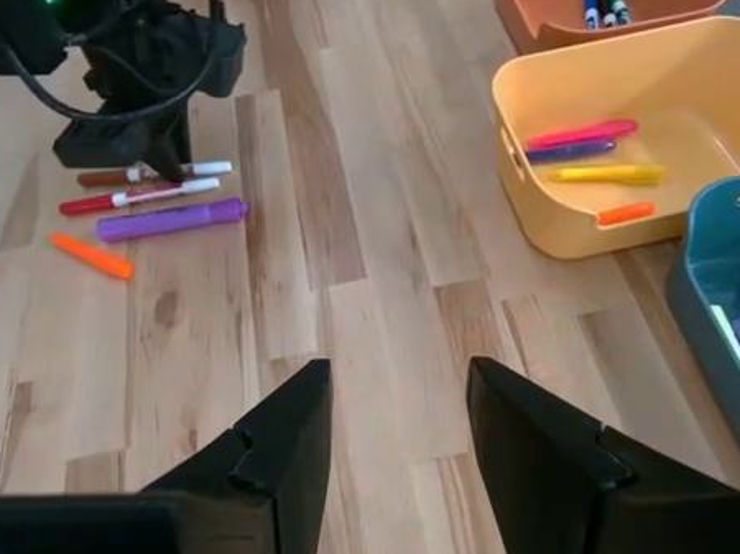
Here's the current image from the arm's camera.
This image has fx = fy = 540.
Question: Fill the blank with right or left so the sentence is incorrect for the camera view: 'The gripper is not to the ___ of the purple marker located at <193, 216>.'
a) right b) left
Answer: a

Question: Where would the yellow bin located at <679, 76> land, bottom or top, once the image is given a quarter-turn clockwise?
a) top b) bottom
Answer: b

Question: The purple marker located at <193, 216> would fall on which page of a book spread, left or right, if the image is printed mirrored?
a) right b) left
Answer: a

